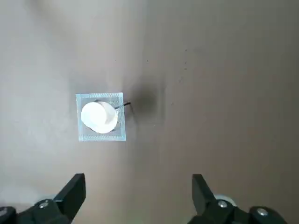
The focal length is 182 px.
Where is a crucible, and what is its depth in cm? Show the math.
Pixel: (99, 117)
Edges: (81, 117), (117, 117)
Size in pixels = 117 − 81 = 36 px
True size ≈ 9.1 cm
Distance = focal length × true size ÷ size in pixels = 182 × 9.1 ÷ 36 = 46.0 cm
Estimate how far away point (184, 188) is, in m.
0.615
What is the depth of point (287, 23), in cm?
52.7
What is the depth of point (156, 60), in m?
0.568
